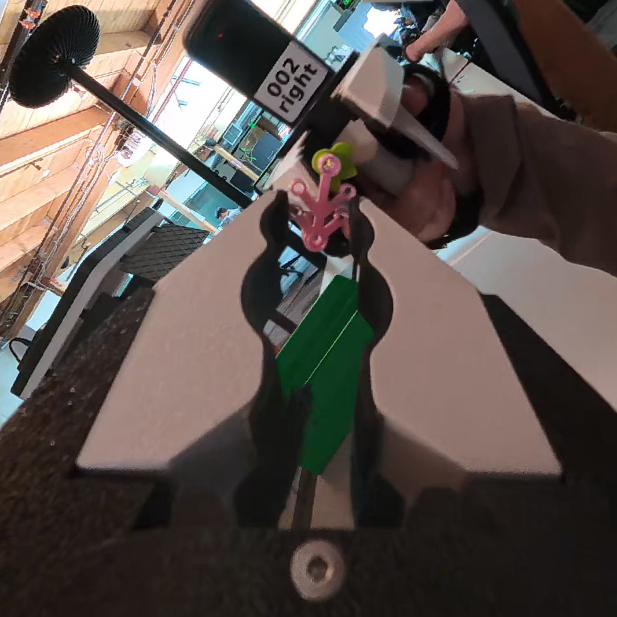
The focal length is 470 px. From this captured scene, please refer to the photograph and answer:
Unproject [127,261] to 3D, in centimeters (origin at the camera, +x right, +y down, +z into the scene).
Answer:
(-23.3, -6.6, 60.2)

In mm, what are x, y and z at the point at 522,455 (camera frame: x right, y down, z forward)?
(30, 20, 68)

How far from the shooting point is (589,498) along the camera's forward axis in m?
0.064

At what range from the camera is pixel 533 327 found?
0.508m

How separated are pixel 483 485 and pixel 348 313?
82.2 cm

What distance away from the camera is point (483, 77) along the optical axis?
4.423ft

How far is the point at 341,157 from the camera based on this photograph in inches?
5.50

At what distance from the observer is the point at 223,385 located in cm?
7.7

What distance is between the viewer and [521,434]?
71 millimetres

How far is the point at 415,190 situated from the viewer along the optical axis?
0.234m

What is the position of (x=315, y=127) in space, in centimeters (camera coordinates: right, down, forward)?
(0.4, -9.7, 23.4)

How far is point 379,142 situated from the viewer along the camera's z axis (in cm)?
22.2

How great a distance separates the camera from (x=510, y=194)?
10.54 inches
